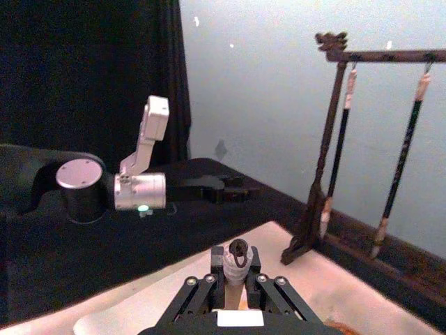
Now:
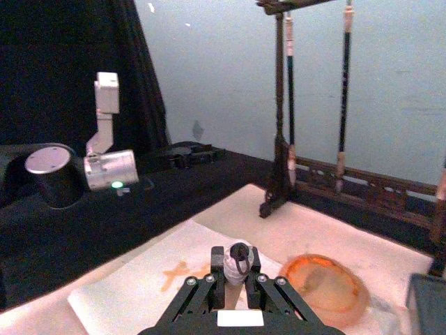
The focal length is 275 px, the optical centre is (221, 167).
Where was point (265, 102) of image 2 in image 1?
[300, 138]
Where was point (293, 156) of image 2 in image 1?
[328, 208]
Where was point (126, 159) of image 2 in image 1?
[157, 184]
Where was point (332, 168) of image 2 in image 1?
[371, 232]
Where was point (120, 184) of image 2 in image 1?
[146, 208]
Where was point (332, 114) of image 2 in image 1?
[370, 166]
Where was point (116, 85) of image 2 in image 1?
[166, 113]
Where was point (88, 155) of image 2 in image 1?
[120, 175]
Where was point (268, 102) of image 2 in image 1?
[303, 140]
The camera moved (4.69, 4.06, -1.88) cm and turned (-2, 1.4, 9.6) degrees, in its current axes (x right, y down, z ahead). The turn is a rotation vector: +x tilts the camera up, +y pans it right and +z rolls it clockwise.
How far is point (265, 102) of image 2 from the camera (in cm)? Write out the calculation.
Match in image 1: (300, 138)
Lens distortion: small
Without the rotation = (300, 138) rotated by (2, -1.4, -9.6) degrees = (286, 116)
Parallax in x = 286 - 265 = 21 px
Pixels from centre = 286 - 221 = 65 px
Depth = (focal length * move right - pixels from centre * move ahead) / parallax = (275 * 4.69 - 65 * (-1.88)) / 21 = (1289.75 - (-122.2)) / 21 = 1411.95 / 21 = 67.2 cm
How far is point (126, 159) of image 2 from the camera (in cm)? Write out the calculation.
Match in image 1: (157, 184)
Lens distortion: small
Without the rotation = (157, 184) rotated by (2, -1.4, -9.6) degrees = (153, 186)
Parallax in x = 153 - 126 = 27 px
Pixels from centre = 153 - 221 = -68 px
Depth = (focal length * move right - pixels from centre * move ahead) / parallax = (275 * 4.69 - (-68) * (-1.88)) / 27 = (1289.75 - 127.84) / 27 = 1161.91 / 27 = 43.0 cm
